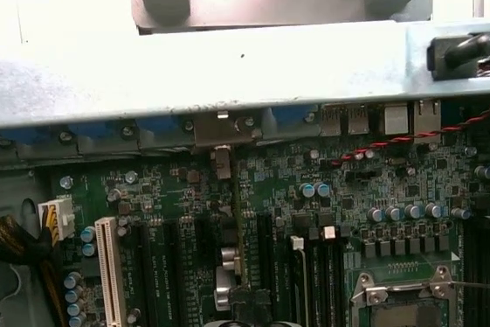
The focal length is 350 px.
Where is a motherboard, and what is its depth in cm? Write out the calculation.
Position in the image: (338, 226)
Endpoints: (61, 250), (463, 235)
Size in pixels = sqrt((463 - 61)**2 + (250 - 235)**2) = 402 px
Physical size ~ 27.4 cm
Depth = focal length * physical size / size in pixels = 350 * 27.4 / 402 = 23.9 cm
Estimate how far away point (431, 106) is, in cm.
19.9
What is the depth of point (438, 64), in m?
0.076
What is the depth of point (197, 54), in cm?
7.3
